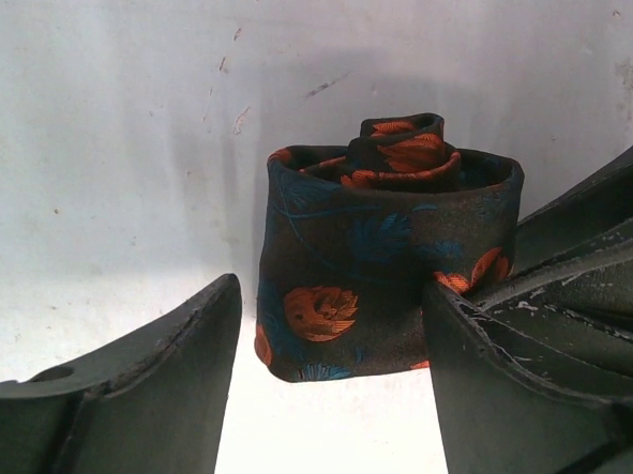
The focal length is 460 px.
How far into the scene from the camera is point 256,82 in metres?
0.165

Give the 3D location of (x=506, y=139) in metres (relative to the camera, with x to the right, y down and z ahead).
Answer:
(0.075, -0.038, 0.178)

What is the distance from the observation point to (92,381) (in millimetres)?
71

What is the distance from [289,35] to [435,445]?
18.4 cm

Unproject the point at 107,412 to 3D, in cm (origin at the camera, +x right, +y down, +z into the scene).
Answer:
(-2.9, 2.5, 6.6)

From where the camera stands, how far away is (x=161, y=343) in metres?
0.092

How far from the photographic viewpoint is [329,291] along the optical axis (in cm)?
12.9

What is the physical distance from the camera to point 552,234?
0.162m

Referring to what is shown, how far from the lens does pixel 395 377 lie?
7.79 inches

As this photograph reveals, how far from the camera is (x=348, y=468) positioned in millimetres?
206

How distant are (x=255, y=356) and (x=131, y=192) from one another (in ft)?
0.264

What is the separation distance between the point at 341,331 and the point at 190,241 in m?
0.075

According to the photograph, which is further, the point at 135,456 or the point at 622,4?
the point at 622,4

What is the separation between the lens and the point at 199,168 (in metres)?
0.170

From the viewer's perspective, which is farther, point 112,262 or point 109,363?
point 112,262

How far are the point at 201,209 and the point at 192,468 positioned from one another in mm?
95

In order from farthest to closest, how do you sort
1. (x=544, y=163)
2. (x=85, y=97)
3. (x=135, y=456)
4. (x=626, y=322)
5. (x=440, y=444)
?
(x=440, y=444)
(x=544, y=163)
(x=85, y=97)
(x=626, y=322)
(x=135, y=456)

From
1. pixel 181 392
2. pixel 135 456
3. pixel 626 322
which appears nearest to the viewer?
pixel 135 456

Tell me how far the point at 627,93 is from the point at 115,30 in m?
0.194

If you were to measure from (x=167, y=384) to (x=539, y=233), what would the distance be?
13.6 cm

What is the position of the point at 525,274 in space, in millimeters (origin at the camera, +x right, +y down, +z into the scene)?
(61, 11, 131)

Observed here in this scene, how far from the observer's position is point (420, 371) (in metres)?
0.199

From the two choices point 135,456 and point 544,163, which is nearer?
point 135,456
